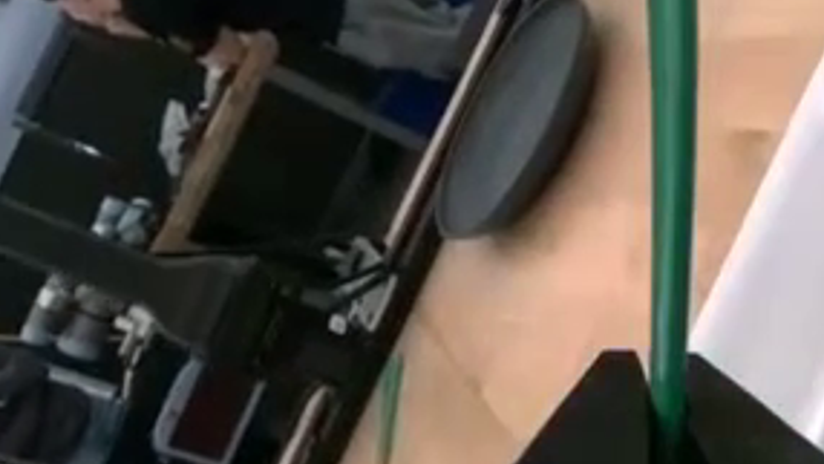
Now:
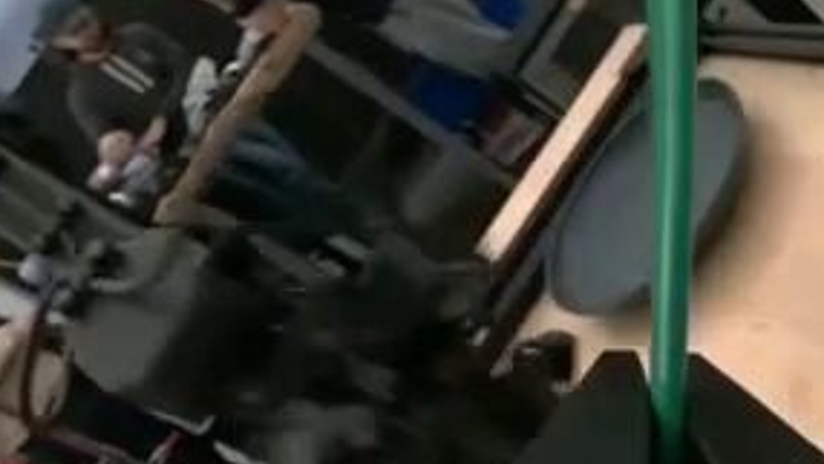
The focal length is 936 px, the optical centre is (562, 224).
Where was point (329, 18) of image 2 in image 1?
[287, 43]
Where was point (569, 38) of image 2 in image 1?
hidden
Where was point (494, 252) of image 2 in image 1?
[401, 214]
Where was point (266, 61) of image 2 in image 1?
[231, 95]
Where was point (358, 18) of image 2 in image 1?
[316, 39]
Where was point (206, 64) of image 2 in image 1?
[175, 107]
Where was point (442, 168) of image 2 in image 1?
hidden
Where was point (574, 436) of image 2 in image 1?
on the gripper
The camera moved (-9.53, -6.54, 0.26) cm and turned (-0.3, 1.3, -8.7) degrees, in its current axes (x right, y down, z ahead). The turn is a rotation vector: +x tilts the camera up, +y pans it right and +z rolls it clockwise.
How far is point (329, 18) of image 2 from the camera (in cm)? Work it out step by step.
Same point in image 1: (287, 43)
Lens distortion: small
Corrected for the turn = (287, 43) rotated by (0.3, -1.3, 8.7) degrees = (295, -5)
Parallax in x = 295 - 329 = -34 px
Pixels from centre = 295 - 562 = -267 px
Depth = (focal length · move right - pixels from centre · move ahead) / parallax = (936 · (-9.53) - (-267) · 0.26) / (-34) = (-8920.08 - (-69.42)) / (-34) = -8850.66 / (-34) = 260.3 cm
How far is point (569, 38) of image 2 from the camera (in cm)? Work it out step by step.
Same point in image 1: hidden, so can't triangulate
Depth ≈ 246.9 cm
